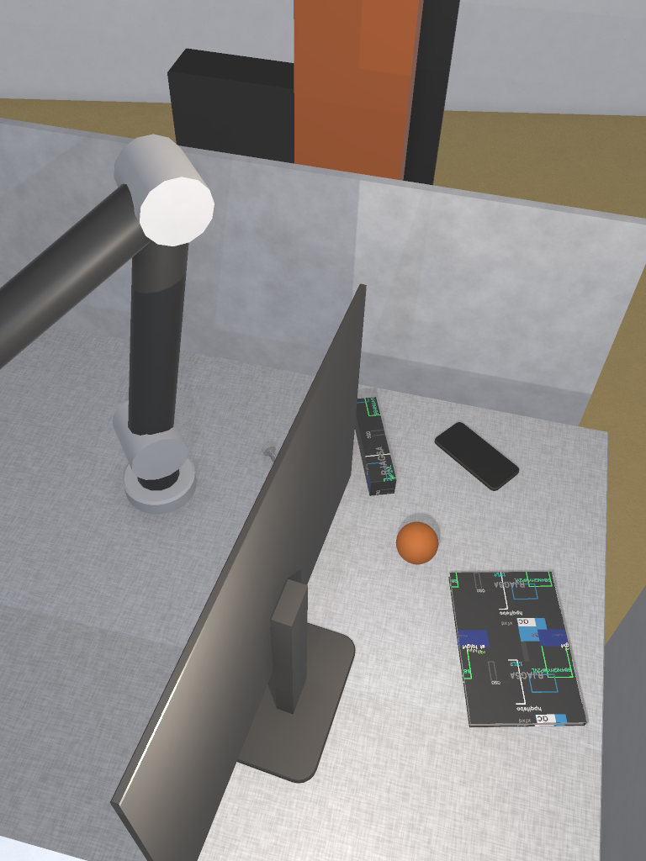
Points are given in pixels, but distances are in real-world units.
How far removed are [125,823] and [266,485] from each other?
0.299 meters

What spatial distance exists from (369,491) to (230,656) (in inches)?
24.47

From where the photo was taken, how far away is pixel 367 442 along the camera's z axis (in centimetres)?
138.7

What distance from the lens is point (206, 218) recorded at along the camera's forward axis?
3.146 ft

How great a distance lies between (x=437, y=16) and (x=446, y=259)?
38.67 inches

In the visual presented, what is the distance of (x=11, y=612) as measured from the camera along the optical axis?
47.74 inches

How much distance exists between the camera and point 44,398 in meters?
1.490

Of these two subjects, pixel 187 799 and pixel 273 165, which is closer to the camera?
pixel 187 799

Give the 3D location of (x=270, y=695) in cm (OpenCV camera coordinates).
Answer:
(-7.4, 37.3, 112.9)

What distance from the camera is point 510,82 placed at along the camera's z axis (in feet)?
12.044

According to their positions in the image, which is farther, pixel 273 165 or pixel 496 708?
pixel 273 165

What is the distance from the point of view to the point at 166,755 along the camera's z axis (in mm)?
648

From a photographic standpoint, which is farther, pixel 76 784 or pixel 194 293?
pixel 194 293

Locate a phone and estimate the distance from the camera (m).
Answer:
(477, 456), 1.414 m

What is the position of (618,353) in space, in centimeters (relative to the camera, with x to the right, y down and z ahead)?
(101.6, -26.4, 275.9)

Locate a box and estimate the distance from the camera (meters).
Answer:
(374, 448), 1.379 meters

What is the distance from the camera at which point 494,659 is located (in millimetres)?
1167

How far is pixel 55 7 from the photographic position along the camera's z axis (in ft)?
11.290

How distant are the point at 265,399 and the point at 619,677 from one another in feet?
3.581
